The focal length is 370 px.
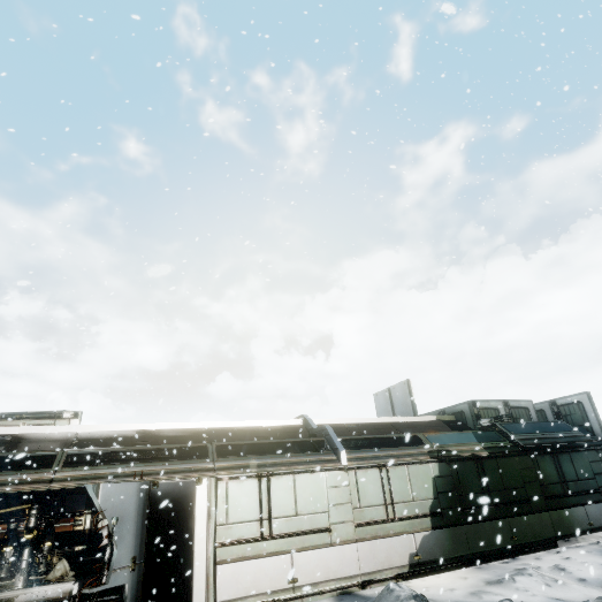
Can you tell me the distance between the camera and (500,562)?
10301 millimetres

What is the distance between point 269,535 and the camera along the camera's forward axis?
8.67 meters

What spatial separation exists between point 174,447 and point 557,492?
12784 millimetres

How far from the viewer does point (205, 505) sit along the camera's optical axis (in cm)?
863

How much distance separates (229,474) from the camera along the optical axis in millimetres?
9170

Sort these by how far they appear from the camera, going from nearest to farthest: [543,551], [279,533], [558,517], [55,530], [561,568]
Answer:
[279,533] < [561,568] < [543,551] < [558,517] < [55,530]

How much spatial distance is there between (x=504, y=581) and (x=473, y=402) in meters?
7.72

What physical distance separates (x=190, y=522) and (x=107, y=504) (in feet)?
6.48

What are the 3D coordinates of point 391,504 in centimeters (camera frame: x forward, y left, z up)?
(1007, -257, -585)

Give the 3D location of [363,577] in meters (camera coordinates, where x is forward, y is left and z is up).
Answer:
(8.97, -1.58, -7.10)

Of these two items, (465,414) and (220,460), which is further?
(465,414)

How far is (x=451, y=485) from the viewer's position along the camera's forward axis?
433 inches

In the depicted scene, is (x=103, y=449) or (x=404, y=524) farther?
(x=404, y=524)

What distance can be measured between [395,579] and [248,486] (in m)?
4.60

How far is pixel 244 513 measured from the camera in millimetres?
8705

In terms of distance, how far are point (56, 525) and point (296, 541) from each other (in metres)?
10.9

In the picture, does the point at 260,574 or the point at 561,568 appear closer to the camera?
the point at 260,574

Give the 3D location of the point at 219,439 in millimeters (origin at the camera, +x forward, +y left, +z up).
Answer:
(11435, 2586, -4492)

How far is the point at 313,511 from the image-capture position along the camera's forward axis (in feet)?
30.4

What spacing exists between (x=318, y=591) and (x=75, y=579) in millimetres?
9100

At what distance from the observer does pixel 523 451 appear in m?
12.9

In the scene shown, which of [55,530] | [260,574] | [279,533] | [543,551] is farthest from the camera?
[55,530]

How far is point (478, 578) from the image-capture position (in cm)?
911
